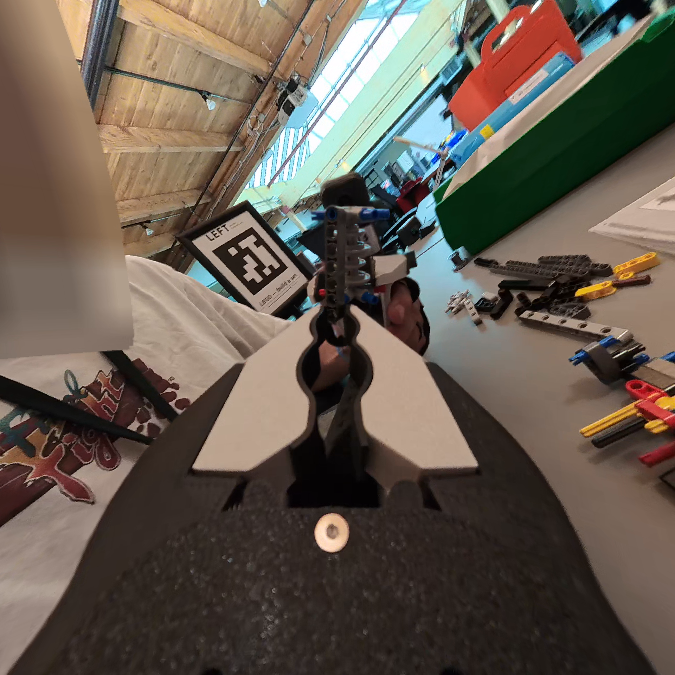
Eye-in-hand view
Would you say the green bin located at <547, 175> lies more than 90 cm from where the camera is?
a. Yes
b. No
b.
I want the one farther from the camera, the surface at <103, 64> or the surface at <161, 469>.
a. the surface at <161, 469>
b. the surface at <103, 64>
b.
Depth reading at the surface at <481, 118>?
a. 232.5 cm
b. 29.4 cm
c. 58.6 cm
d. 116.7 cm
d.
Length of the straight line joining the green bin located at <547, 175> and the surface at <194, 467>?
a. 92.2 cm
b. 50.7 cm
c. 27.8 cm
b.
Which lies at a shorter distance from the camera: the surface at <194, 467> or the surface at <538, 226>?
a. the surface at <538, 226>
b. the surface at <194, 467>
b.
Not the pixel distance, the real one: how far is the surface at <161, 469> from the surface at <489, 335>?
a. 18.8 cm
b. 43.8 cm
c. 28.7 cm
c.
